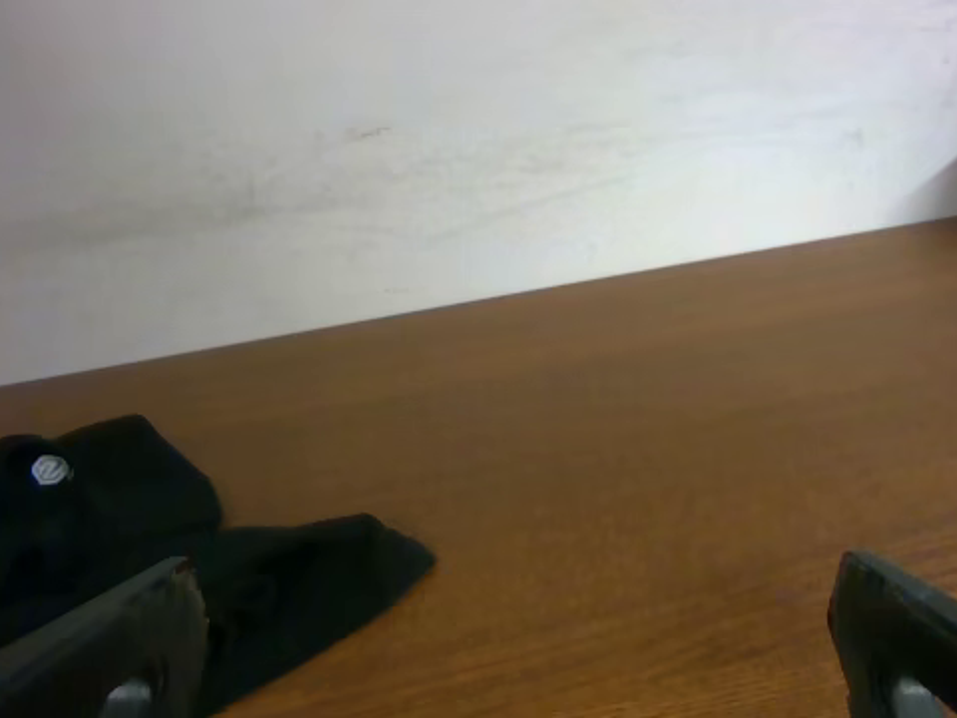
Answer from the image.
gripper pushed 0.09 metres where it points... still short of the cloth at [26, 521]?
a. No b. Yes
b. Yes
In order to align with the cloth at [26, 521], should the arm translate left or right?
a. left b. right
a. left
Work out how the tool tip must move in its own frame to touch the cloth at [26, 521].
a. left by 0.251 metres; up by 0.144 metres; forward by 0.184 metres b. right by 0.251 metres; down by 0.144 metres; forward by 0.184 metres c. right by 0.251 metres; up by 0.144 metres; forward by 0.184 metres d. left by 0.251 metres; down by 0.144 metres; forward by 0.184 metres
d. left by 0.251 metres; down by 0.144 metres; forward by 0.184 metres
